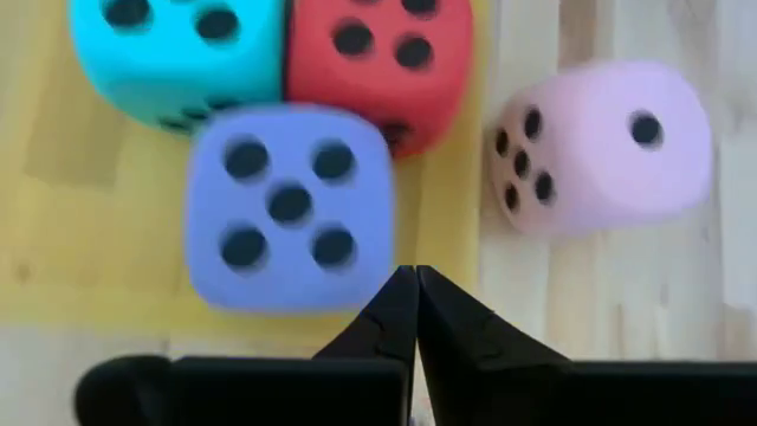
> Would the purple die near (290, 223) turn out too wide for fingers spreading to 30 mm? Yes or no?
Yes.
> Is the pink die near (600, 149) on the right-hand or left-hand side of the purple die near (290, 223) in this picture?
Right.
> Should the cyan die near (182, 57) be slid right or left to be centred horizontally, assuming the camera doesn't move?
Right.
